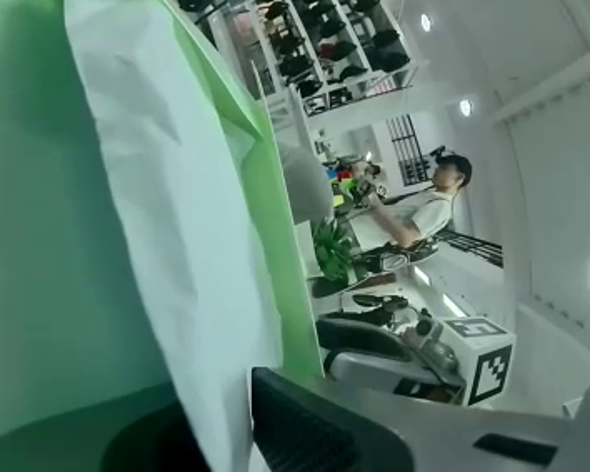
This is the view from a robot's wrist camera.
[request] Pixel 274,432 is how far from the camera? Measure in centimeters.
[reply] 7.8 centimeters.
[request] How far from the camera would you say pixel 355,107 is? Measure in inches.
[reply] 102.6 inches.
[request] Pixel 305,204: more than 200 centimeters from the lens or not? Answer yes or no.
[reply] No.
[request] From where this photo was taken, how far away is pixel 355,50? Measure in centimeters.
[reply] 210.1 centimeters.
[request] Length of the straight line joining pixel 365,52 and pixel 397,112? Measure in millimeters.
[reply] 752 millimeters.
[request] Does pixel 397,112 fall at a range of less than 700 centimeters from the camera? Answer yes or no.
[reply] Yes.
